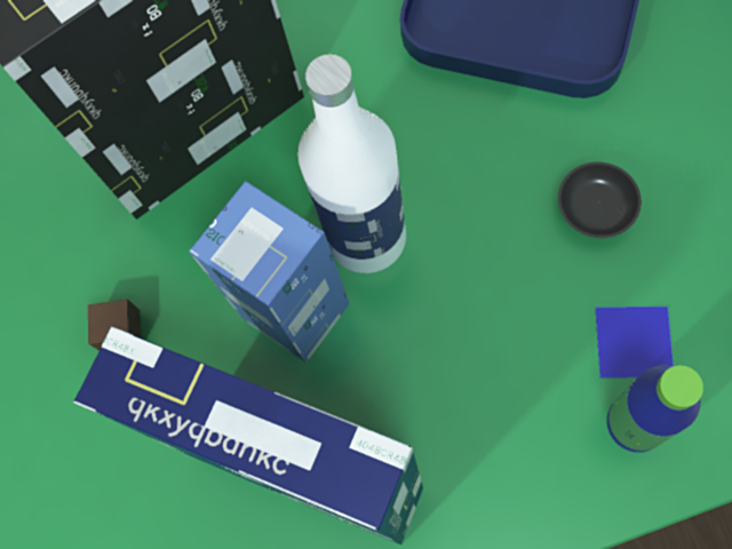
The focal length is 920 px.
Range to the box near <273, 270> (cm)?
68
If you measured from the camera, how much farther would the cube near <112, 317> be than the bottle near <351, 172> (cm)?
16
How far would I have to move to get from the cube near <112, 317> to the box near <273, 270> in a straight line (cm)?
23
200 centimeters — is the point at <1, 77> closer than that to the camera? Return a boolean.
true
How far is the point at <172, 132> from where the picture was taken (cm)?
83
